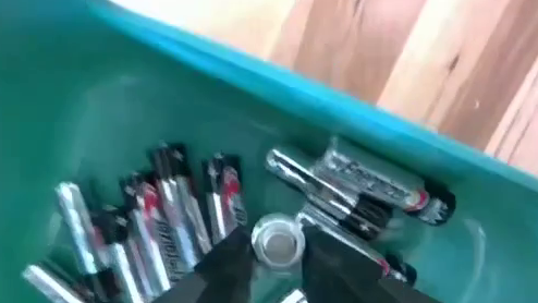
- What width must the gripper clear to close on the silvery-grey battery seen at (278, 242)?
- 1.4 cm.
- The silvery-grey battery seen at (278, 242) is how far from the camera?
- 9.5 cm.
